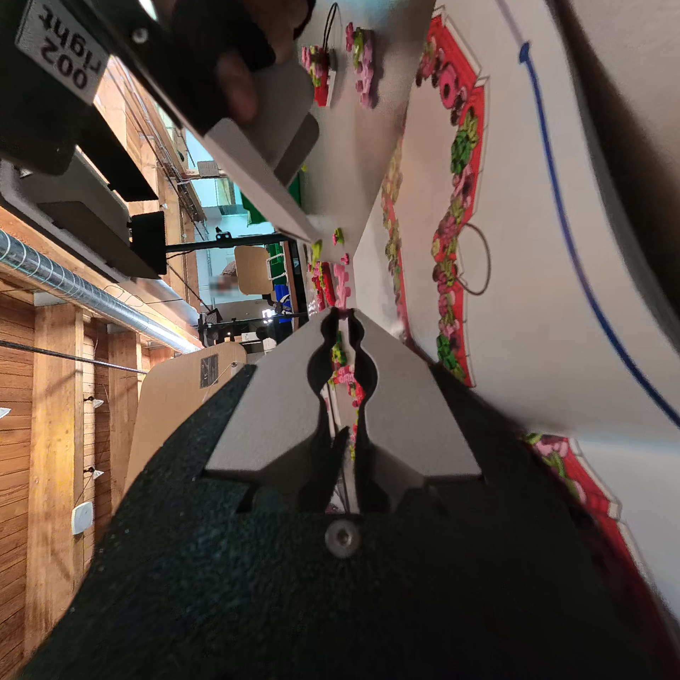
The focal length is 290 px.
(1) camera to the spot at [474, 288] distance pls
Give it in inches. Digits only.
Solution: 3.1
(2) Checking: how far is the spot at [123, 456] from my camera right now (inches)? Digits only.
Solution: 156.3
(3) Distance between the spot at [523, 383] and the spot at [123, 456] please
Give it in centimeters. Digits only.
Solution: 520.8
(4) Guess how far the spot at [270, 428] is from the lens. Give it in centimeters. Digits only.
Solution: 7.4
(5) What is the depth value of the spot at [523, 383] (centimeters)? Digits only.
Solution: 7.0
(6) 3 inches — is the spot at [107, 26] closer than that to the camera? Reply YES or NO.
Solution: NO.
